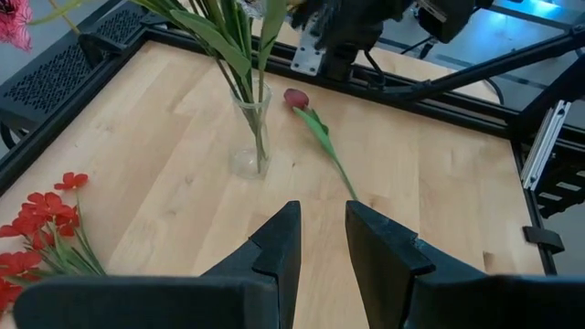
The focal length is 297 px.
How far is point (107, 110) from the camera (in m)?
0.459
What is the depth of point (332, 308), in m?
0.349
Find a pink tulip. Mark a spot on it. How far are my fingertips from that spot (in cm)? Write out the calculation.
Where the fingertips would meet: pixel (322, 218), depth ≈ 11.0 cm
Pink tulip: pixel (294, 97), depth ≈ 50.5 cm
Ahead = object depth - fingertip depth = 50.5 - 11.0 = 39.5 cm
Right of the fingertips ≈ -1.0 cm
Down from the fingertips ≈ -13.9 cm
Straight-line distance = √(ahead² + right² + down²) = √(39.5² + (-1.0)² + (-13.9)²) = 41.9 cm
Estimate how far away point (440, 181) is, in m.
0.482
